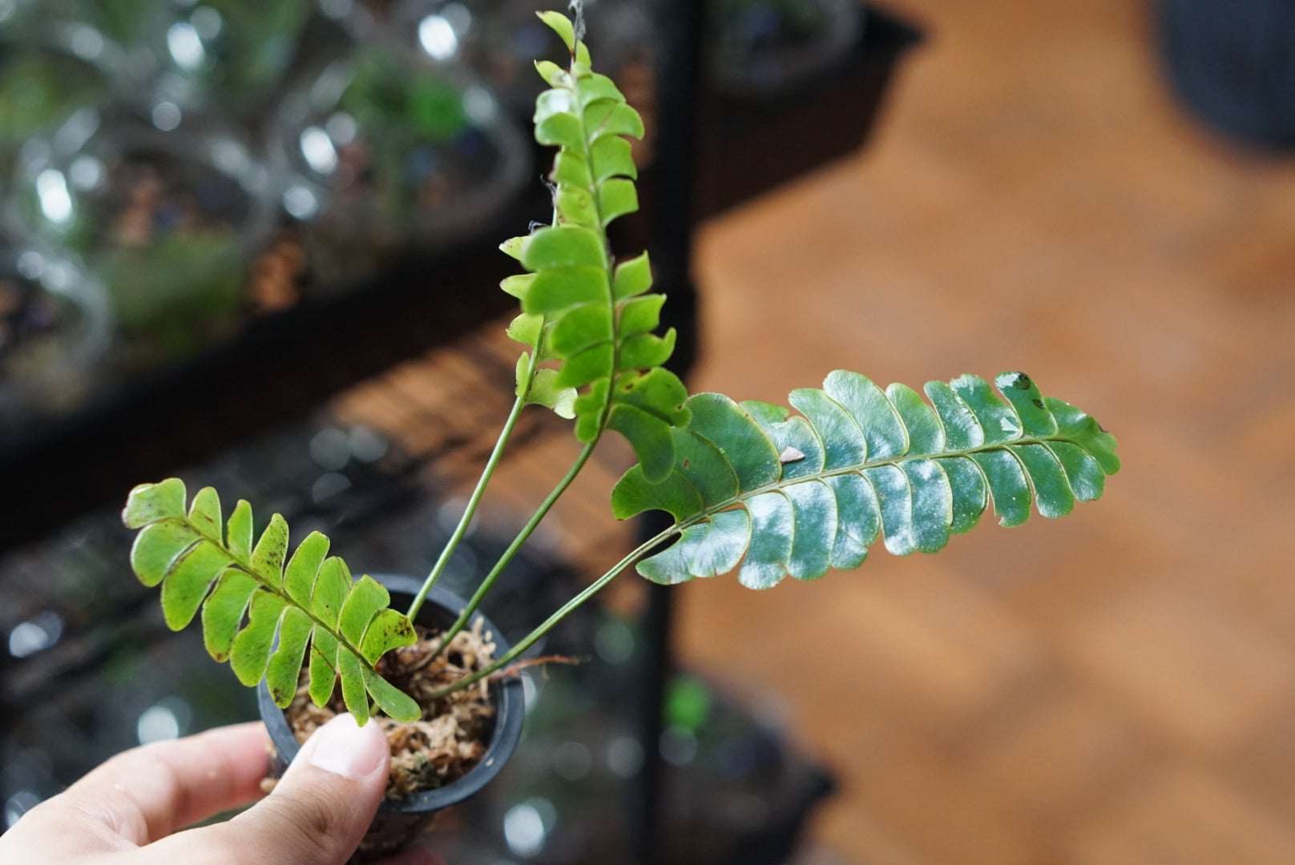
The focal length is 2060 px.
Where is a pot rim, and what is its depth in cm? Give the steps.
Pixel: (498, 693)
Edges: (256, 706), (523, 714)
Size in the image = √((523 − 256)² + (714 − 706)²) = 267 px
Real size ≈ 5.3 cm
Distance = focal length × real size / size in the image = 2060 × 5.3 / 267 = 40.9 cm
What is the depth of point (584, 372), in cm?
35.0
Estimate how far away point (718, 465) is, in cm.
37.6
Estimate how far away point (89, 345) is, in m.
0.58
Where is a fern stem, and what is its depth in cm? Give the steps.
Pixel: (556, 617)
Edges: (431, 697), (675, 526)
Size in the image = √((675 − 431)² + (697 − 526)²) = 298 px
Real size ≈ 5.5 cm
Distance = focal length × real size / size in the image = 2060 × 5.5 / 298 = 38.0 cm
